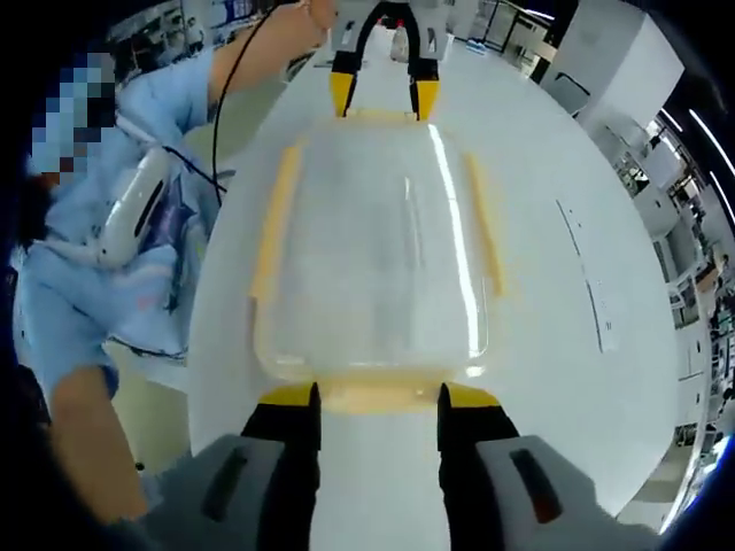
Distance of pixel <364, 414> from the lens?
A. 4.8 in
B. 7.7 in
B
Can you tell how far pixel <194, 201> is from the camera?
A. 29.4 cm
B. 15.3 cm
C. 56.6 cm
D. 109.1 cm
A
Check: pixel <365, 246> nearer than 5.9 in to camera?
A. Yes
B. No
B
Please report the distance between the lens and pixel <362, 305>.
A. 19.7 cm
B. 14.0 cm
A
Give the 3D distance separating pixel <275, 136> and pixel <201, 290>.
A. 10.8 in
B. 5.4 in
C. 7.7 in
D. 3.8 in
A
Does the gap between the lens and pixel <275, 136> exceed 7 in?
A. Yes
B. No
A
